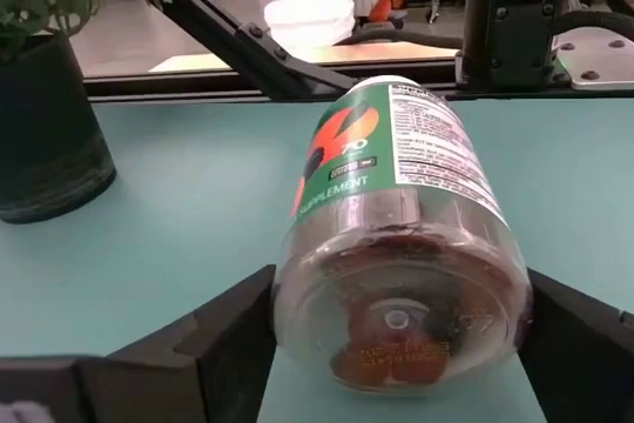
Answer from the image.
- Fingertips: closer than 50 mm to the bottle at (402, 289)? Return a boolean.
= true
